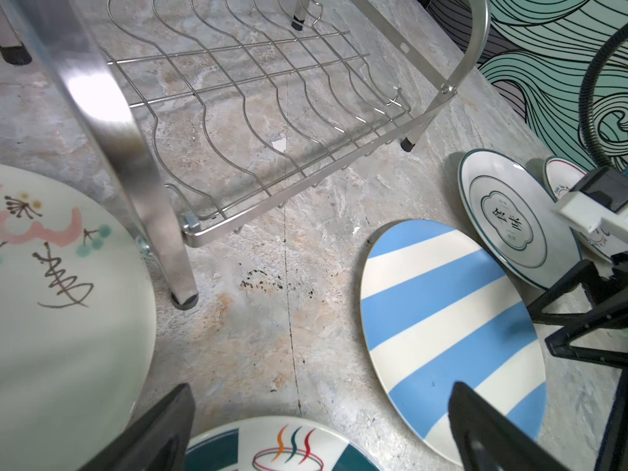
From the lens, the spot at pixel (56, 380) is about 0.137 m away.
From where the picture was taken, the spot at pixel (37, 338) is about 0.141 m away.
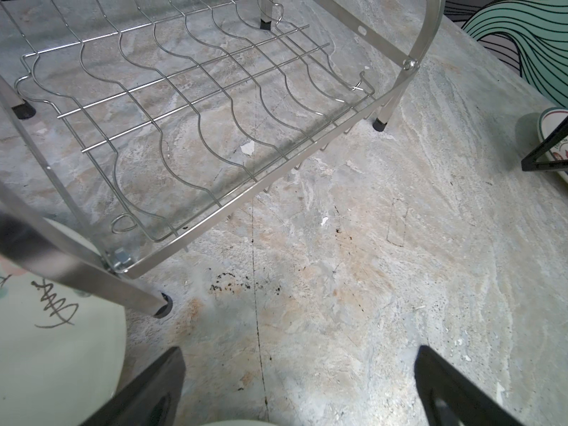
From the lens, the spot at pixel (153, 387) is about 0.075 m away.
From where the picture was taken, the spot at pixel (492, 67) is about 0.436 m away.
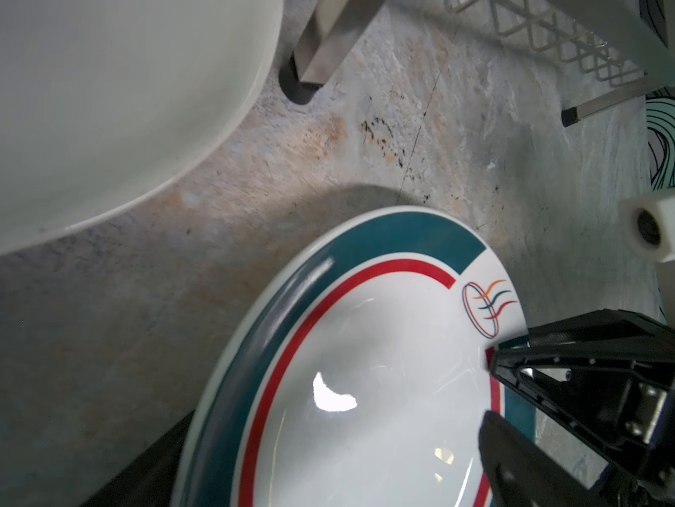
From the lens, the spot at pixel (327, 63) is about 0.106 m away.
From where the picture was taken, the spot at pixel (568, 98) is about 0.301 m away.
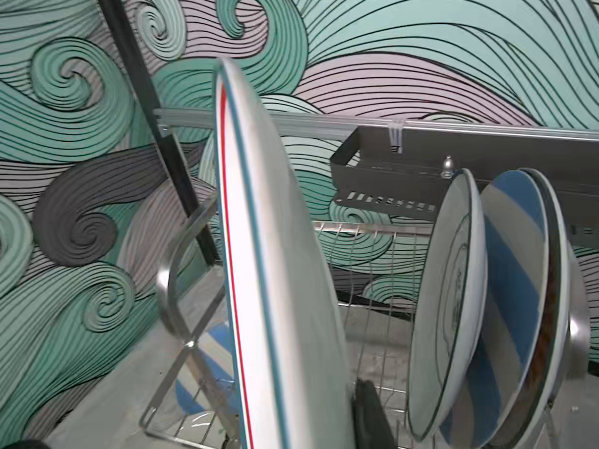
From the lens, the spot at pixel (590, 104) is about 0.368 m away.
From where the picture was taken, the spot at pixel (51, 207) is about 0.659 m away.
